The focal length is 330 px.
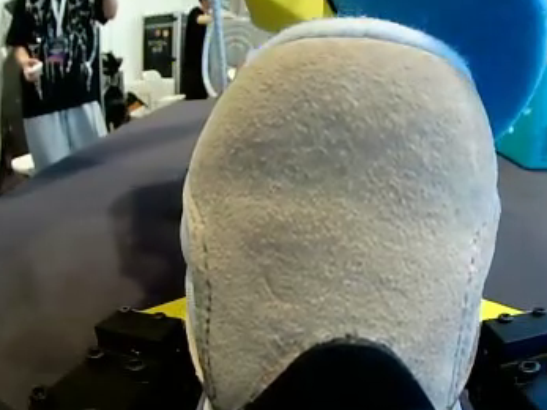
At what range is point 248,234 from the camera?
0.197 ft

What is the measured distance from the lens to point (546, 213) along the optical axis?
0.741ft

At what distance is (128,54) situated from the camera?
412.6 cm

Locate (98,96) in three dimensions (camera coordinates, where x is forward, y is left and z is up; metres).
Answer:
(1.376, 0.860, 0.480)

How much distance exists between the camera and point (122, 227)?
24.1cm

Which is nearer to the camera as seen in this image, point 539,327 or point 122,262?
point 539,327

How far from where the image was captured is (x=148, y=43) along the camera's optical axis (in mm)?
4414

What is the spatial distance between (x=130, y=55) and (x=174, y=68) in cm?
72.4

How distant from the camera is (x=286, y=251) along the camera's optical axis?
0.189ft

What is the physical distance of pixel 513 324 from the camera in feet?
0.220

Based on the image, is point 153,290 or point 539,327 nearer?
point 539,327

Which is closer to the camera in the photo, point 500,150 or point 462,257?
point 462,257

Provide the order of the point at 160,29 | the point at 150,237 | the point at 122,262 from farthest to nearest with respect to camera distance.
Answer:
the point at 160,29, the point at 150,237, the point at 122,262

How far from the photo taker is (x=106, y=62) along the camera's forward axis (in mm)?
2933

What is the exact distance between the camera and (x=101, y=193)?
303mm

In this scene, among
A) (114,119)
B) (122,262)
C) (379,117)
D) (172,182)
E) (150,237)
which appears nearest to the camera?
(379,117)

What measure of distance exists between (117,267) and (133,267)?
12 mm

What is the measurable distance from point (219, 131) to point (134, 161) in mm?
372

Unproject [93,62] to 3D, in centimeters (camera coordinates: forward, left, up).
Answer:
(128.4, 86.9, 62.0)

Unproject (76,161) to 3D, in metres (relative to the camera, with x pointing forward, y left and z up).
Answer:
(0.403, 0.278, 0.051)

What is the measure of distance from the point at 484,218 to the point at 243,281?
4.9 cm

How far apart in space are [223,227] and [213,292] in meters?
0.013

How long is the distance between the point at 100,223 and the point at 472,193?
26.6 centimetres
